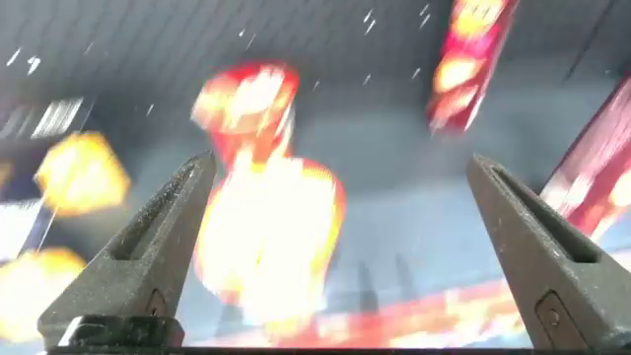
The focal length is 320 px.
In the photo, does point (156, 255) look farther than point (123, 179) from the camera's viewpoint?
No

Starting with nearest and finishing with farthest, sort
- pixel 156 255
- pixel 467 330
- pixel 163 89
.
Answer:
pixel 156 255 < pixel 467 330 < pixel 163 89

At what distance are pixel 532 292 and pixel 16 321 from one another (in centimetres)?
33.1

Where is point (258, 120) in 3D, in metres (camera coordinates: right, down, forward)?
(-0.051, -0.051, 0.286)

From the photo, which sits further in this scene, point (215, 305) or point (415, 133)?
point (415, 133)

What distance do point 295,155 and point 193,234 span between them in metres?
0.286

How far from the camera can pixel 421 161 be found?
372mm

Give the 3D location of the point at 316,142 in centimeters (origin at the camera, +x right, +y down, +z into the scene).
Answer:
(0.0, -4.4, 39.7)

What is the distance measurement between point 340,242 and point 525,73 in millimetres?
395

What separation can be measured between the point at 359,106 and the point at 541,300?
0.391 m

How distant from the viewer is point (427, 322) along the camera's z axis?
0.250 m

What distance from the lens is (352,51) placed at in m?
0.415

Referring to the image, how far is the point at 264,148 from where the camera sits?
31.5 centimetres

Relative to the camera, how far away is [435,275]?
27.6 cm

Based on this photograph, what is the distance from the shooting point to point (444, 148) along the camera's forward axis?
386 millimetres

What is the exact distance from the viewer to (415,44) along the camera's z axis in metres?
0.429

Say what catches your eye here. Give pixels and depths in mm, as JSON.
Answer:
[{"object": "blurred red cup", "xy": [266, 237], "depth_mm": 153}]

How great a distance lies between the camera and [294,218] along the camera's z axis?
0.522 ft
